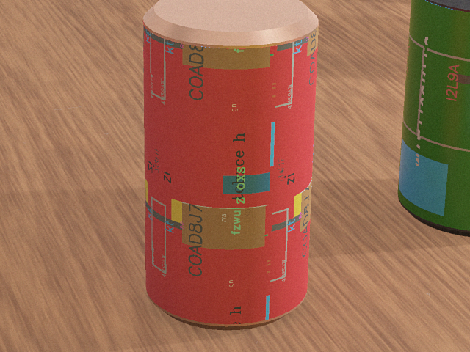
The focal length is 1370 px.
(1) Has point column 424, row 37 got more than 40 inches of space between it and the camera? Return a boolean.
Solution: False
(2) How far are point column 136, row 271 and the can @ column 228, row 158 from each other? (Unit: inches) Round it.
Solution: 4 inches.
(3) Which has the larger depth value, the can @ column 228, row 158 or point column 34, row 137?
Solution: Point column 34, row 137.
